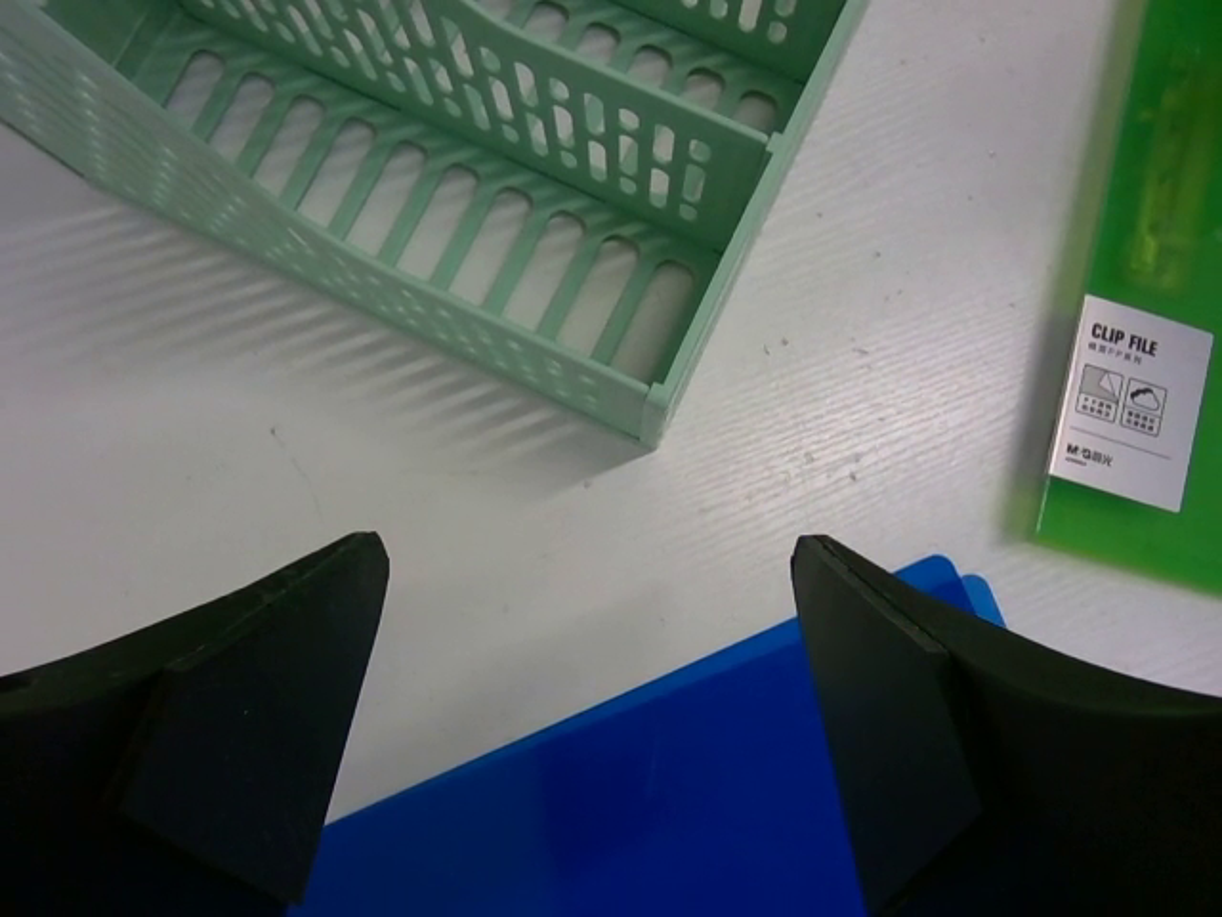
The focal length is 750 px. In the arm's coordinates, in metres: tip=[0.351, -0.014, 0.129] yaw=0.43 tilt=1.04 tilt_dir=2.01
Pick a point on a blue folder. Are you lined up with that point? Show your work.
Blue folder: at (680, 797)
Where the gripper would land if lowered straight down: (605, 565)
Gap right in the image ≈ 0.027 m
Gap up in the image ≈ -0.083 m
Image right, in the arm's axes = (cos(yaw), sin(yaw)) = (cos(0.43), sin(0.43)) = (0.909, 0.417)
Image up, in the arm's axes = (-sin(yaw), cos(yaw)) = (-0.417, 0.909)
Move = gap right × image right + gap up × image up = 0.027 × (0.909, 0.417) + (-0.083) × (-0.417, 0.909) = (0.059, -0.064) m
Target = tip + move = (0.351, -0.014) + (0.059, -0.064) = (0.410, -0.078) m
Distance to move = √(0.059² + (-0.064)²) = 0.087 m
Lined up (within 0.02 m)? 0.087 ≥ 0.02, so no
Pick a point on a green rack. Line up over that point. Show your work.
Green rack: at (600, 148)
Where the gripper would land if lowered straight down: (605, 565)
Gap right in the image ≈ 0.000 m
Gap up in the image ≈ 0.143 m
Image right, in the arm's axes = (cos(yaw), sin(yaw)) = (cos(0.43), sin(0.43)) = (0.909, 0.417)
Image up, in the arm's axes = (-sin(yaw), cos(yaw)) = (-0.417, 0.909)
Move = gap right × image right + gap up × image up = 0.000 × (0.909, 0.417) + 0.143 × (-0.417, 0.909) = (-0.060, 0.130) m
Target = tip + move = (0.351, -0.014) + (-0.060, 0.130) = (0.291, 0.116) m
Distance to move = √((-0.060)² + 0.130²) = 0.143 m
Lined up to begin with (within 0.02 m)? 0.143 ≥ 0.02, so no
